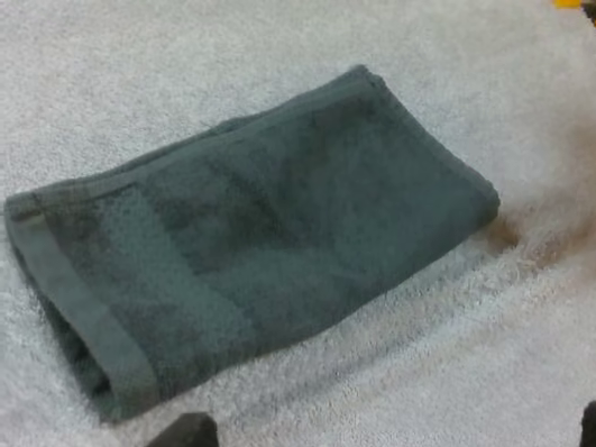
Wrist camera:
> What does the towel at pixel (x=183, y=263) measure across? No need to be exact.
6 in.
